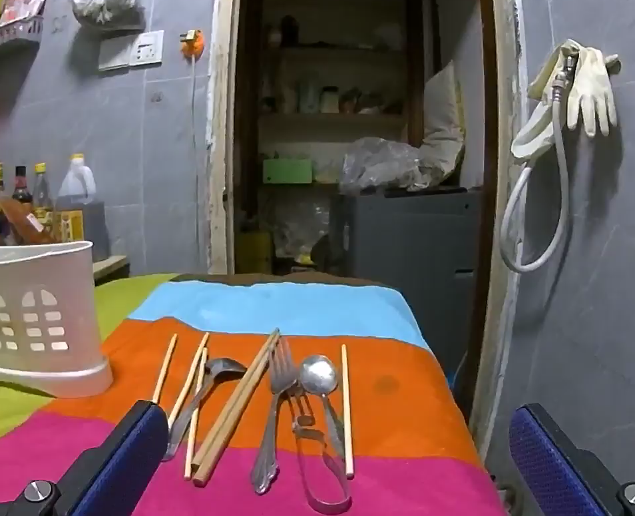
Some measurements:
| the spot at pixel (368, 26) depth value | 2.003 m. |
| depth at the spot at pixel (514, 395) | 0.994 m. |
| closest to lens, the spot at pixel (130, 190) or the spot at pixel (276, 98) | The spot at pixel (130, 190). |
